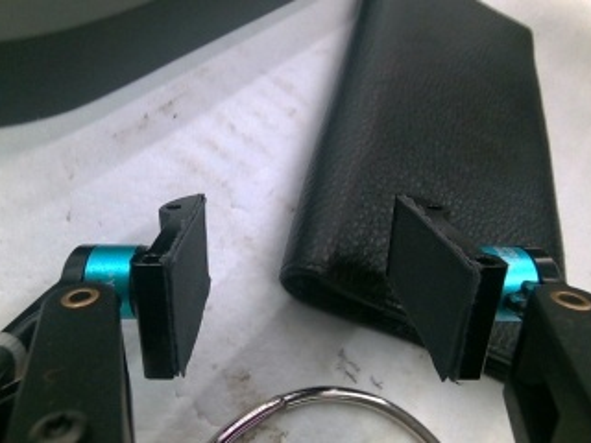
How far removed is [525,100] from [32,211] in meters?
0.19

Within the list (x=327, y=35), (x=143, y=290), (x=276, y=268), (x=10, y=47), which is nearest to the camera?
(x=143, y=290)

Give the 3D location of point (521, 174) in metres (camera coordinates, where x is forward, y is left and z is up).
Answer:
(0.154, -0.083, 0.017)

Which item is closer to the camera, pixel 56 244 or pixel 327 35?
pixel 56 244

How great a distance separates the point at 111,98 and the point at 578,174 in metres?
0.21

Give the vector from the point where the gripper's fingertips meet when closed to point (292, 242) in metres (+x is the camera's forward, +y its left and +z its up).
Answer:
(0.001, 0.002, 0.001)

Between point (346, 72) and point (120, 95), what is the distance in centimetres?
8.4

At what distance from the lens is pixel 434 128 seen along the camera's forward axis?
14.7 cm

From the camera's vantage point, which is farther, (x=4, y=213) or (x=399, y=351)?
(x=399, y=351)

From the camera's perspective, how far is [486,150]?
0.15 m

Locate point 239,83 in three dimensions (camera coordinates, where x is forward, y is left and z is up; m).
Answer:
(0.152, 0.022, 0.053)

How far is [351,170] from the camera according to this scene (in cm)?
12.3

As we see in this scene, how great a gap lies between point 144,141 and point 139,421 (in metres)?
0.08

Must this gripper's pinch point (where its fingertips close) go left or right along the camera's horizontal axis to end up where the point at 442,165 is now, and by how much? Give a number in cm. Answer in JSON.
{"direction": "right", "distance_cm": 4.9}

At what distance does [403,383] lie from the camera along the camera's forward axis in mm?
122

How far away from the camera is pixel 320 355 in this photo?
0.12 m

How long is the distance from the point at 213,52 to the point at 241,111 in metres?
0.03

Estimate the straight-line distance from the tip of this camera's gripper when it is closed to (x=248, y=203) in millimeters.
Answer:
26

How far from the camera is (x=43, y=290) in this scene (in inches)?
3.78

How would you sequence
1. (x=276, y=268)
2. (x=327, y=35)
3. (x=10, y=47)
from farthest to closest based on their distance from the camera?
(x=327, y=35) → (x=276, y=268) → (x=10, y=47)

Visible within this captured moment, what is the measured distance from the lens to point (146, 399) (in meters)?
0.10

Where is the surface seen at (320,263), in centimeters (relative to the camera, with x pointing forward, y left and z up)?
(10.6, -0.6, -1.1)

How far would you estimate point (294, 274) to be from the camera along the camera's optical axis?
0.355 feet

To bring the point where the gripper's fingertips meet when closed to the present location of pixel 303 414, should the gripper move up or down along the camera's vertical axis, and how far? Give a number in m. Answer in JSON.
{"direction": "down", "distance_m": 0.044}

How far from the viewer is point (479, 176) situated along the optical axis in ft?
0.47

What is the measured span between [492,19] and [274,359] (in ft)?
0.63

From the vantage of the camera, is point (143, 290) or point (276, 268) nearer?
point (143, 290)
